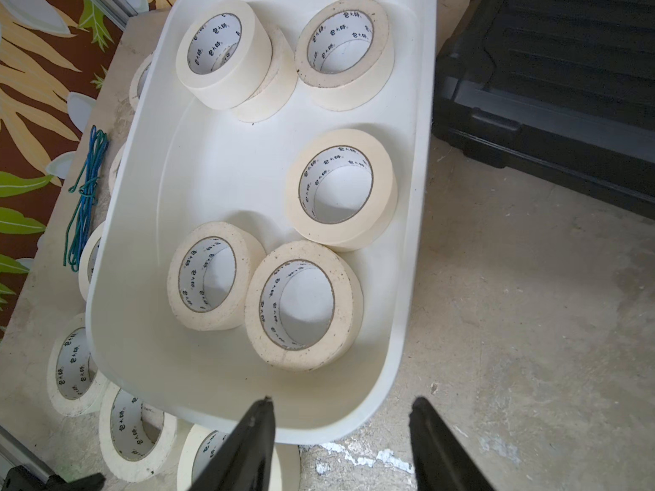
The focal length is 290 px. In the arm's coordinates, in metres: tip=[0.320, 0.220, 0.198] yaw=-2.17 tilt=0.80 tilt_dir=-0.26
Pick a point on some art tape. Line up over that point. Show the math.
Art tape: at (304, 294)
Where the gripper would land: (387, 380)
Gap right in the picture ≈ -0.102 m
Gap up in the picture ≈ 0.067 m
Picture right, in the arm's axes = (cos(yaw), sin(yaw)) = (cos(-2.17), sin(-2.17)) = (-0.564, -0.826)
Picture up, in the arm's axes = (-sin(yaw), cos(yaw)) = (0.826, -0.564)
Move = gap right * picture right + gap up * picture up = -0.102 * (-0.564, -0.826) + 0.067 * (0.826, -0.564) = (0.113, 0.046) m
Goal = tip + move = (0.320, 0.220) + (0.113, 0.046) = (0.433, 0.266) m
Length of the move = sqrt(0.113^2 + 0.046^2) = 0.122 m
Lined up to begin with (within 0.02 m)? 0.122 >= 0.02, so no
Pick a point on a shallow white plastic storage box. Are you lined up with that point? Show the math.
Shallow white plastic storage box: at (203, 170)
Where the gripper would land: (387, 380)
Gap right in the picture ≈ -0.259 m
Gap up in the picture ≈ 0.235 m
Picture right, in the arm's axes = (cos(yaw), sin(yaw)) = (cos(-2.17), sin(-2.17)) = (-0.564, -0.826)
Picture up, in the arm's axes = (-sin(yaw), cos(yaw)) = (0.826, -0.564)
Move = gap right * picture right + gap up * picture up = -0.259 * (-0.564, -0.826) + 0.235 * (0.826, -0.564) = (0.340, 0.081) m
Goal = tip + move = (0.320, 0.220) + (0.340, 0.081) = (0.660, 0.301) m
Length of the move = sqrt(0.340^2 + 0.081^2) = 0.350 m
Lined up (within 0.02 m)? 0.350 >= 0.02, so no
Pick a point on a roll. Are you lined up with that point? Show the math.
Roll: at (344, 50)
Where the gripper would land: (387, 380)
Gap right in the picture ≈ -0.054 m
Gap up in the picture ≈ 0.357 m
Picture right, in the arm's axes = (cos(yaw), sin(yaw)) = (cos(-2.17), sin(-2.17)) = (-0.564, -0.826)
Picture up, in the arm's axes = (-sin(yaw), cos(yaw)) = (0.826, -0.564)
Move = gap right * picture right + gap up * picture up = -0.054 * (-0.564, -0.826) + 0.357 * (0.826, -0.564) = (0.325, -0.157) m
Goal = tip + move = (0.320, 0.220) + (0.325, -0.157) = (0.645, 0.063) m
Length of the move = sqrt(0.325^2 + (-0.157)^2) = 0.361 m
Lined up (within 0.02 m)? 0.361 >= 0.02, so no
